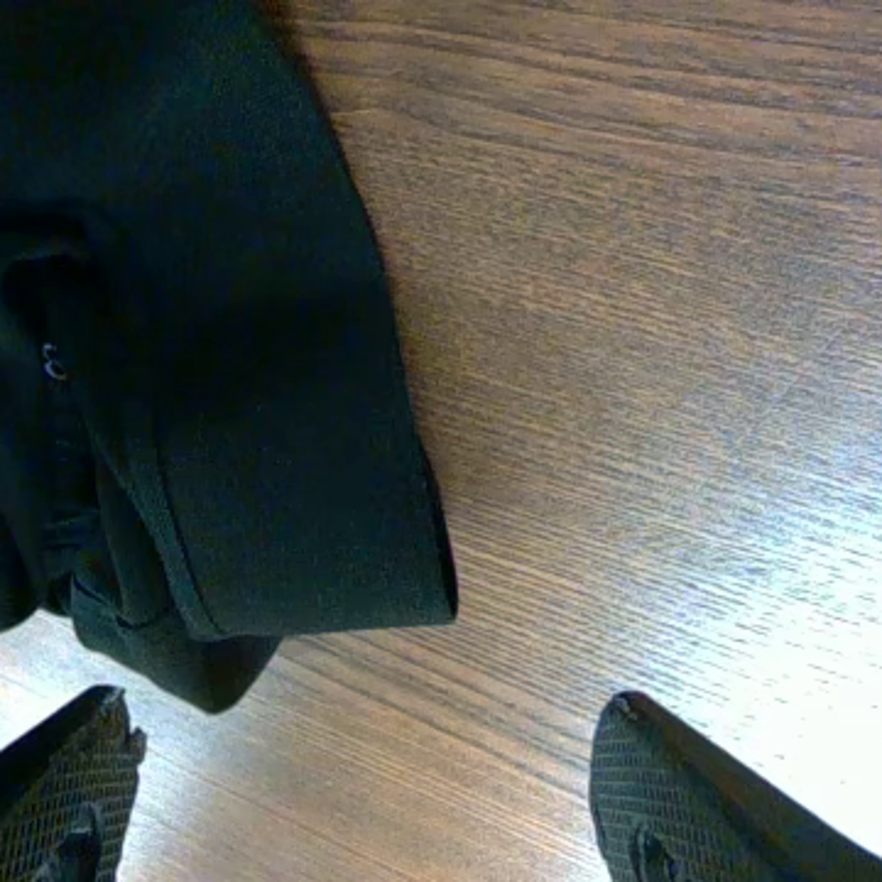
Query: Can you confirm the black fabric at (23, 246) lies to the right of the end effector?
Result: No
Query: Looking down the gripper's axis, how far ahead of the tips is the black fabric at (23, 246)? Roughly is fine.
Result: 5in
